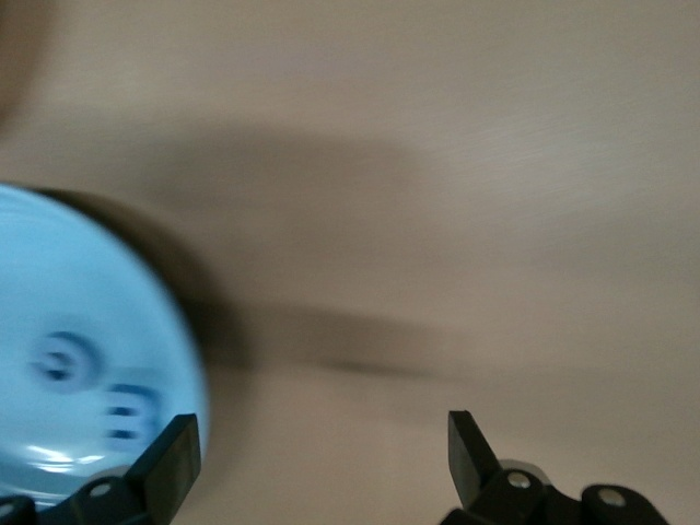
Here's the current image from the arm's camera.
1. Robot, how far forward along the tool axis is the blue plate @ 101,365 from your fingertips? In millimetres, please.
46 millimetres
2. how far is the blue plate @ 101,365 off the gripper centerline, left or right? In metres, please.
0.113 metres left
